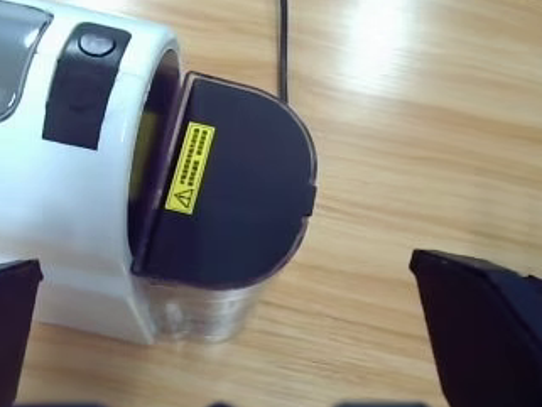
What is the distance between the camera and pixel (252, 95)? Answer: 24.9 cm.
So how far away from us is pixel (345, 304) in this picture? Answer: 39.1 cm.
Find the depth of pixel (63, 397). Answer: 32.7 cm.
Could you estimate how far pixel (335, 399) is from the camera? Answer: 35.8 cm.
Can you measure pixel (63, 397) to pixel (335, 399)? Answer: 19.8 cm.
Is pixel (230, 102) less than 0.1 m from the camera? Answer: Nope.
